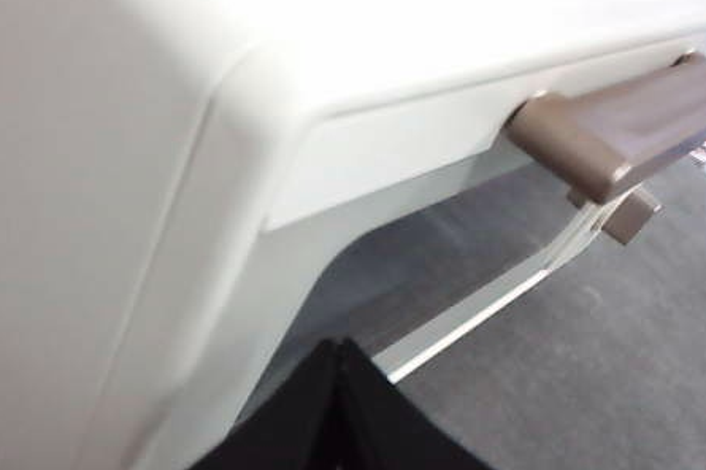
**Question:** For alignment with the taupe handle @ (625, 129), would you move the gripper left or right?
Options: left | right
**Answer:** right

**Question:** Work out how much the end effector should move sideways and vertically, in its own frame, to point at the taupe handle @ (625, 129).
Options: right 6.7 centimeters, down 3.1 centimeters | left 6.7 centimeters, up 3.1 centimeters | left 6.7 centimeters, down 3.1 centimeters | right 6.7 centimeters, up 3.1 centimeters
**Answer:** right 6.7 centimeters, up 3.1 centimeters

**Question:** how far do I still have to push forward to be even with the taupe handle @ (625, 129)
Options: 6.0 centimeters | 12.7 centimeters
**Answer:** 6.0 centimeters

